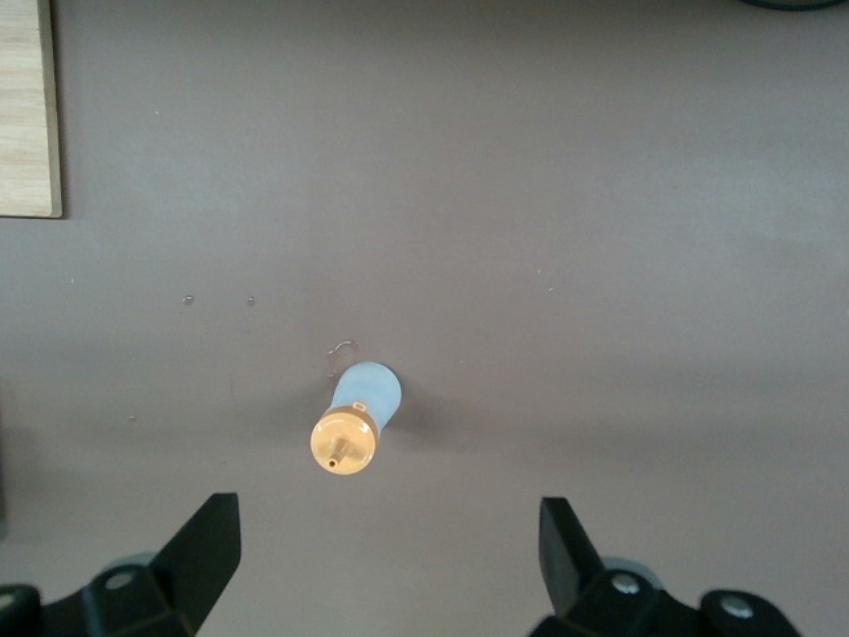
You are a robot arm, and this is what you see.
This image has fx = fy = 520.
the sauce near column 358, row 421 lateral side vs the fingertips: Left
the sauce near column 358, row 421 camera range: 41.2 cm
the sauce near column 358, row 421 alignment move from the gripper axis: Left: 4.2 cm, then down: 5.0 cm
